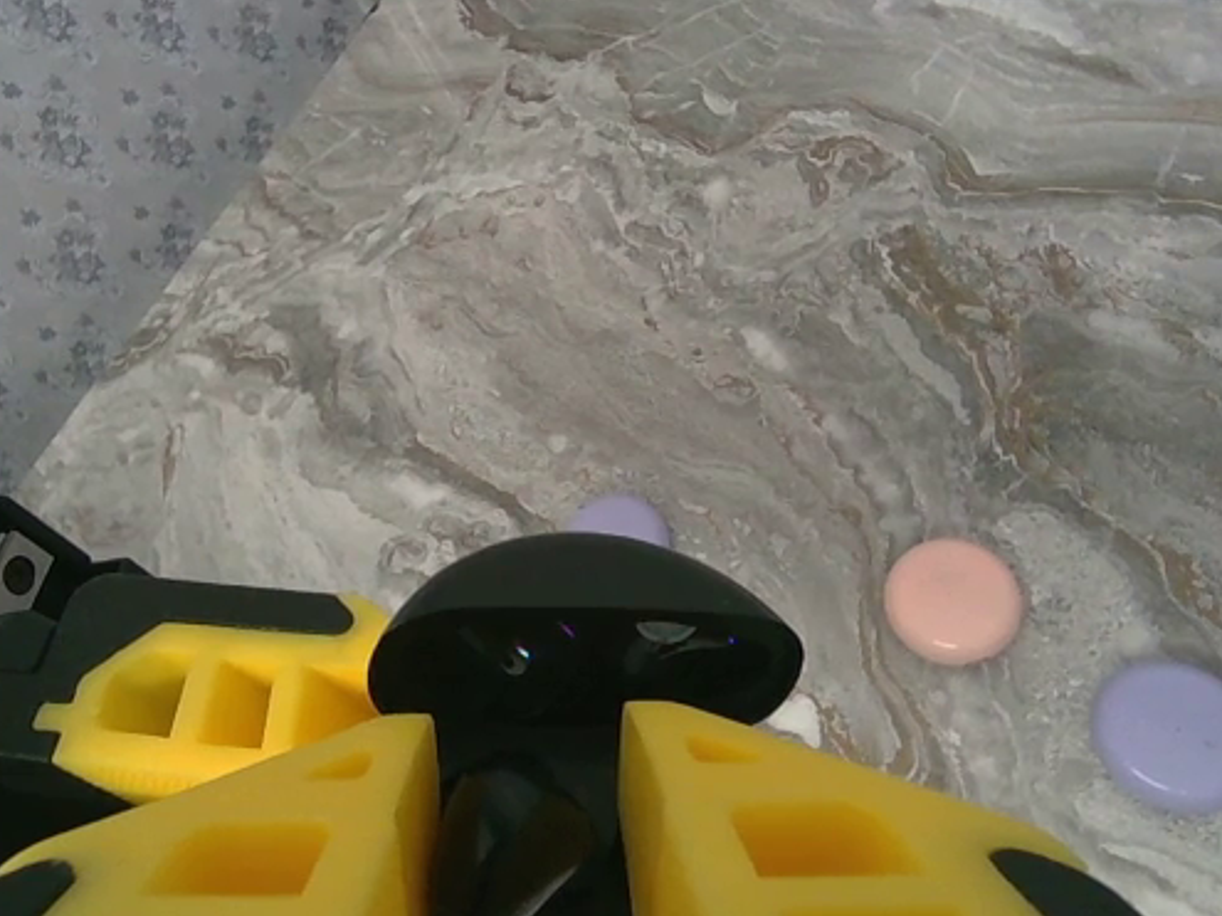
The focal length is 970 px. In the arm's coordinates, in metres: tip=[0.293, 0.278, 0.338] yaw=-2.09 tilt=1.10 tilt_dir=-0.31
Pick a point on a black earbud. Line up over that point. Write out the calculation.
Black earbud: at (507, 850)
Where the gripper would land: (530, 753)
Gap right in the picture: about 0.000 m
Gap up in the picture: about -0.010 m
Picture right, in the arm's axes = (cos(yaw), sin(yaw)) = (cos(-2.09), sin(-2.09)) = (-0.496, -0.868)
Picture up, in the arm's axes = (-sin(yaw), cos(yaw)) = (0.868, -0.496)
Move = gap right * picture right + gap up * picture up = 0.000 * (-0.496, -0.868) + (-0.010) * (0.868, -0.496) = (-0.009, 0.005) m
Target = tip + move = (0.293, 0.278) + (-0.009, 0.005) = (0.284, 0.283) m
Distance to move = sqrt((-0.009)^2 + 0.005^2) = 0.010 m
Already lined up (within 0.02 m)? 0.010 < 0.02, so yes
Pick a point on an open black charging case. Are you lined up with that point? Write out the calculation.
Open black charging case: at (588, 635)
Where the gripper would land: (530, 753)
Gap right in the picture: about 0.005 m
Gap up in the picture: about 0.012 m
Picture right, in the arm's axes = (cos(yaw), sin(yaw)) = (cos(-2.09), sin(-2.09)) = (-0.496, -0.868)
Picture up, in the arm's axes = (-sin(yaw), cos(yaw)) = (0.868, -0.496)
Move = gap right * picture right + gap up * picture up = 0.005 * (-0.496, -0.868) + 0.012 * (0.868, -0.496) = (0.008, -0.010) m
Target = tip + move = (0.293, 0.278) + (0.008, -0.010) = (0.301, 0.268) m
Distance to move = sqrt(0.008^2 + (-0.010)^2) = 0.013 m
Lined up (within 0.02 m)? 0.013 < 0.02, so yes
